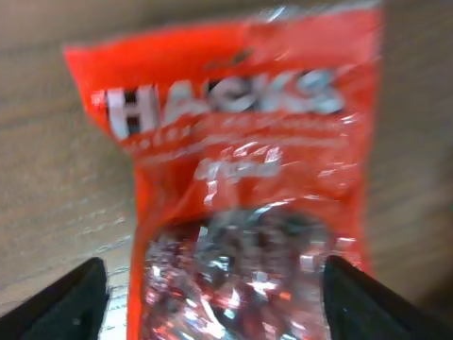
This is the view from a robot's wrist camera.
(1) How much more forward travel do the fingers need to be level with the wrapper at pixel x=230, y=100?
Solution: 2.9 centimetres.
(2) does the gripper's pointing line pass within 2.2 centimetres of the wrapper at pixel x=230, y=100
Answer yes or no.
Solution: No.
